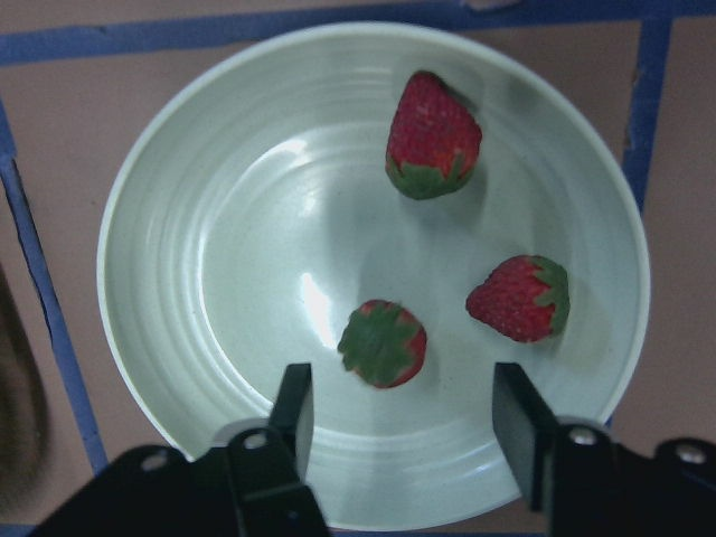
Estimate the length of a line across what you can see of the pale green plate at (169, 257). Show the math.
Physical size ≈ 19.0 cm
Edges: (131, 150), (623, 392)
Apparent size = sqrt((623 - 131)^2 + (392 - 150)^2) = 548 px
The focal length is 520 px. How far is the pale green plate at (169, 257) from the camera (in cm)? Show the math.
Distance = focal length * physical size / apparent size = 520 * 19.0 / 548 = 18.0 cm
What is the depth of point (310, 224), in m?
0.194
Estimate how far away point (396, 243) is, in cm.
19.6
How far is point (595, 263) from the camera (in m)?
0.185
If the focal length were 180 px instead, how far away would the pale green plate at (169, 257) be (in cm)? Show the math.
Distance = focal length * physical size / apparent size = 180 * 19.0 / 548 = 6.2 cm
